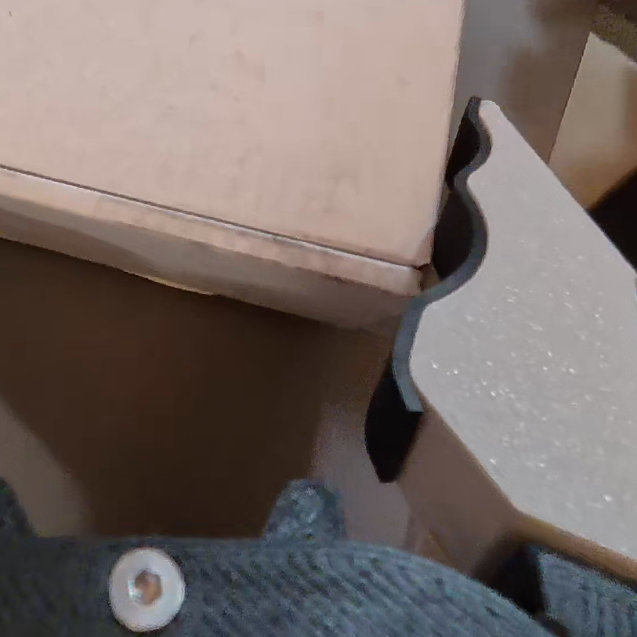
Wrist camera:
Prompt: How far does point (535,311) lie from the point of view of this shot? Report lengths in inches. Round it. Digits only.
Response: 4

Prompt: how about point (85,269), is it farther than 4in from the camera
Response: Yep.

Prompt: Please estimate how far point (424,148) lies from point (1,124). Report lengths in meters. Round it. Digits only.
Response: 0.07

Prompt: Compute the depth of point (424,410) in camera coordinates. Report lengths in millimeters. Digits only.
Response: 78

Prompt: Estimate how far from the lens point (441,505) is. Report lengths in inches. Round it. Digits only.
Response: 3

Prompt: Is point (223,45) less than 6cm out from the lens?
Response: Nope.

